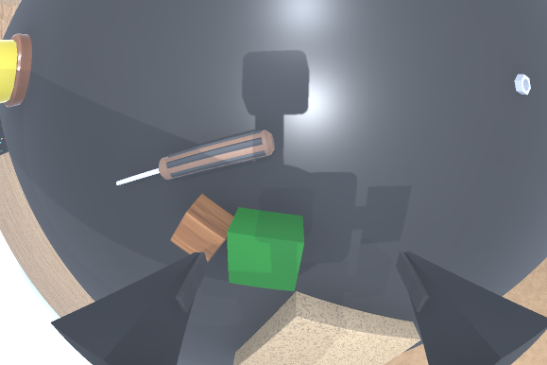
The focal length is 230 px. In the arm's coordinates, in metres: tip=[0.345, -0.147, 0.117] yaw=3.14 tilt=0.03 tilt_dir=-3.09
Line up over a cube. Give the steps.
Cube: pixel (202, 228)
Spot straight below the gripper: (299, 207)
Offset right in the picture ≈ -0.058 m
Offset up in the picture ≈ 0.001 m
Picture right, in the arm's axes = (cos(yaw), sin(yaw)) = (cos(3.14), sin(3.14)) = (-1.000, 0.002)
Picture up, in the arm's axes = (-sin(yaw), cos(yaw)) = (-0.002, -1.000)
Move = offset right × picture right + offset up × picture up = -0.058 × (-1.000, 0.002) + 0.001 × (-0.002, -1.000) = (0.058, -0.001) m
Target = tip + move = (0.345, -0.147) + (0.058, -0.001) = (0.403, -0.148) m
Length of the move = √(0.058² + (-0.001)²) = 0.058 m
Already lined up (within 0.02 m)? 0.058 ≥ 0.02, so no
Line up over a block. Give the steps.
Block: pixel (265, 249)
Spot straight below the gripper: (299, 207)
Offset right in the picture ≈ -0.021 m
Offset up in the picture ≈ -0.011 m
Picture right, in the arm's axes = (cos(yaw), sin(yaw)) = (cos(3.14), sin(3.14)) = (-1.000, 0.002)
Picture up, in the arm's axes = (-sin(yaw), cos(yaw)) = (-0.002, -1.000)
Move = offset right × picture right + offset up × picture up = -0.021 × (-1.000, 0.002) + (-0.011) × (-0.002, -1.000) = (0.021, 0.011) m
Target = tip + move = (0.345, -0.147) + (0.021, 0.011) = (0.366, -0.136) m
Length of the move = √(0.021² + 0.011²) = 0.024 m
Already lined up (within 0.02 m)? 0.024 ≥ 0.02, so no
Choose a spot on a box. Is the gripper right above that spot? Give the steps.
Box: pixel (322, 343)
Spot straight below the gripper: (299, 207)
Offset right in the picture ≈ 0.019 m
Offset up in the picture ≈ -0.134 m
Picture right, in the arm's axes = (cos(yaw), sin(yaw)) = (cos(3.14), sin(3.14)) = (-1.000, 0.002)
Picture up, in the arm's axes = (-sin(yaw), cos(yaw)) = (-0.002, -1.000)
Move = offset right × picture right + offset up × picture up = 0.019 × (-1.000, 0.002) + (-0.134) × (-0.002, -1.000) = (-0.019, 0.134) m
Target = tip + move = (0.345, -0.147) + (-0.019, 0.134) = (0.326, -0.013) m
Length of the move = √((-0.019)² + 0.134²) = 0.135 m
Lined up (within 0.02 m)? 0.135 ≥ 0.02, so no
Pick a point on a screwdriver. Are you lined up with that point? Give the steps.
Screwdriver: pixel (212, 156)
Spot straight below the gripper: (299, 207)
Offset right in the picture ≈ -0.050 m
Offset up in the picture ≈ 0.041 m
Picture right, in the arm's axes = (cos(yaw), sin(yaw)) = (cos(3.14), sin(3.14)) = (-1.000, 0.002)
Picture up, in the arm's axes = (-sin(yaw), cos(yaw)) = (-0.002, -1.000)
Move = offset right × picture right + offset up × picture up = -0.050 × (-1.000, 0.002) + 0.041 × (-0.002, -1.000) = (0.050, -0.041) m
Target = tip + move = (0.345, -0.147) + (0.050, -0.041) = (0.395, -0.188) m
Length of the move = √(0.050² + (-0.041)²) = 0.065 m
Lined up (within 0.02 m)? 0.065 ≥ 0.02, so no
